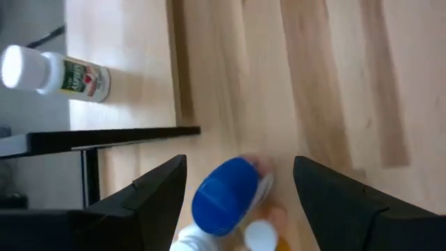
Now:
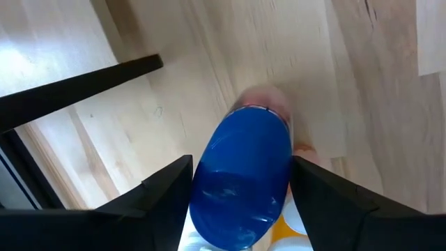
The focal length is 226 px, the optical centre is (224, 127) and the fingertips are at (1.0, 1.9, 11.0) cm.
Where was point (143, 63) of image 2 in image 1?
[189, 130]
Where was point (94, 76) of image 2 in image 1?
[158, 129]
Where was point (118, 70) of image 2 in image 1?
[173, 129]
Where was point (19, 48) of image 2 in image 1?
[129, 109]
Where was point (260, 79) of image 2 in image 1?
[256, 149]
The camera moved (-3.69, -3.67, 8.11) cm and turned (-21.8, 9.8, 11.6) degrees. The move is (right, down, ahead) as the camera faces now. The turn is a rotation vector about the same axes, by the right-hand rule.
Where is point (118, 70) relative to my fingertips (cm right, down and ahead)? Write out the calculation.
Same point in image 1: (173, 129)
Lens distortion: small
Without the rotation = (173, 129) rotated by (21.8, -9.8, -11.6) degrees = (117, 53)
Parallax in y = 53 - 70 = -17 px
Pixels from centre = 53 - 127 = -74 px
Depth = (focal length × move down - pixels from centre × move ahead) / parallax = (226 × (-3.67) - (-74) × 8.11) / (-17) = (-829.42 - (-600.14)) / (-17) = -229.28 / (-17) = 13.5 cm
Right of the camera = (x - centre x) × depth / focal length = (118 - 224) × 13.5 / 226 = -6.3 cm
Down from the camera = (y - centre y) × depth / focal length = (70 - 127) × 13.5 / 226 = -3.4 cm
Offset = (right, down, depth) - fingertips = (-6.3, -3.4, 13.5) - (1.0, 1.9, 11.0) = (-7.3, -5.3, 2.5) cm
Would the fingertips close on that exact spot? no
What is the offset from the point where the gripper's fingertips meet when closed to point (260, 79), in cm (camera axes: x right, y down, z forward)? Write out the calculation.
Same point in image 1: (256, 149)
Lens distortion: small
Without the rotation = (256, 149) rotated by (21.8, -9.8, -11.6) degrees = (212, 59)
Parallax in x = 212 - 260 = -48 px
Pixels from centre = 212 - 224 = -12 px
Depth = (focal length × move right - pixels from centre × move ahead) / parallax = (226 × (-3.69) - (-12) × 8.11) / (-48) = (-833.94 - (-97.32)) / (-48) = -736.62 / (-48) = 15.3 cm
Right of the camera = (x - centre x) × depth / focal length = (260 - 224) × 15.3 / 226 = 2.4 cm
Down from the camera = (y - centre y) × depth / focal length = (79 - 127) × 15.3 / 226 = -3.2 cm
Offset = (right, down, depth) - fingertips = (2.4, -3.2, 15.3) - (1.0, 1.9, 11.0) = (1.4, -5.1, 4.3) cm
Would the fingertips close on that exact spot? no
